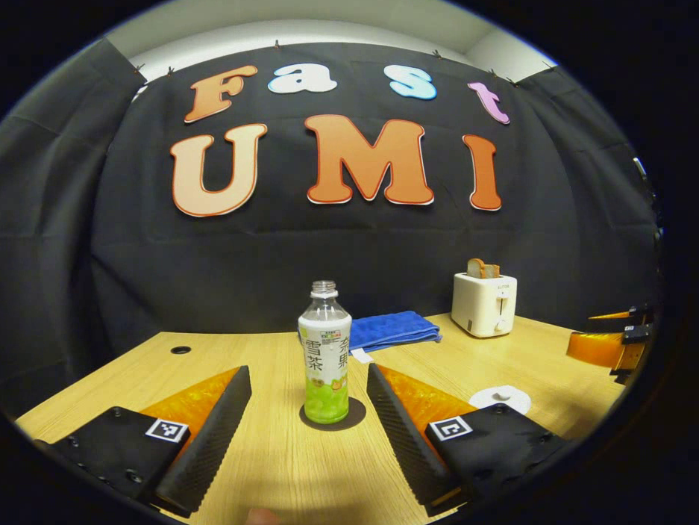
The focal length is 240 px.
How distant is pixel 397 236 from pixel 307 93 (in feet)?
1.940

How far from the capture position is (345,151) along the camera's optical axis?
1.966 feet

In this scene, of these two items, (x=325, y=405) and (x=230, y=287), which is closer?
(x=325, y=405)

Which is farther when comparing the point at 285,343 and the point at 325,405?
the point at 285,343

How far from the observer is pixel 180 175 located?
52.9cm

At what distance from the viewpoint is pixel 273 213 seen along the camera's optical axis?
58.4 centimetres

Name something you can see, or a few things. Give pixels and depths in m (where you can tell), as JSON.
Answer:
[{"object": "dark round coaster", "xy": [350, 417], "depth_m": 0.246}, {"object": "water bottle", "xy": [324, 353]}]

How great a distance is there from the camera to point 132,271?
1.712 feet

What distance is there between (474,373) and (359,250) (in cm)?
44.3

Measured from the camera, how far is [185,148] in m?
0.523

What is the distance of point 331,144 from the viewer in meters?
0.590

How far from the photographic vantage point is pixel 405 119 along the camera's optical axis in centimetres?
63.5

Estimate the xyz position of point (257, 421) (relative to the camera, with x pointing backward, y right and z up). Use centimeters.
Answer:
(-22.8, -10.8, -23.6)

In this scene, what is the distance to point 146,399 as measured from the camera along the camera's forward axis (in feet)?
0.722

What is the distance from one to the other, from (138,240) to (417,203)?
861mm

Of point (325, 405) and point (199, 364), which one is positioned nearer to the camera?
point (325, 405)

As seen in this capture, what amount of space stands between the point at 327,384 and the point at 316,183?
538 millimetres

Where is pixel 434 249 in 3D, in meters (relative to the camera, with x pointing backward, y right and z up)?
(-0.686, 0.257, 0.043)
